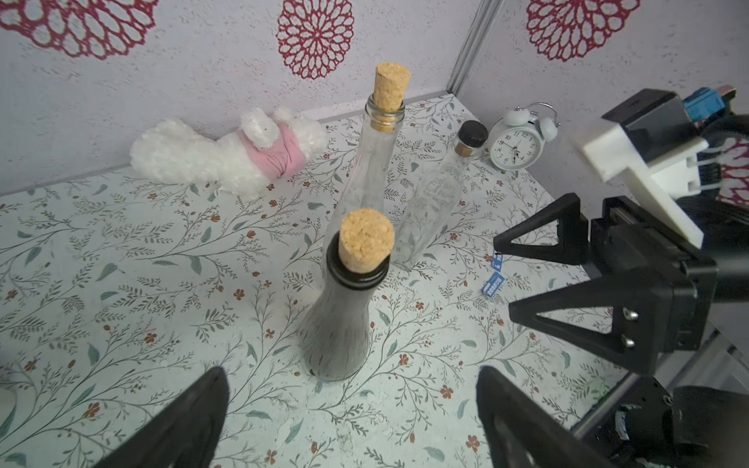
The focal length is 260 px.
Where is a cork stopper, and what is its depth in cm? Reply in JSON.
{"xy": [393, 75], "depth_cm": 16.2}
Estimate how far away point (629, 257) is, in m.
0.176
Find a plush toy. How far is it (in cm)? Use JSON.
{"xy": [266, 151], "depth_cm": 43.3}
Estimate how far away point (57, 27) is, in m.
0.359
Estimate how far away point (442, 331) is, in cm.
42.4
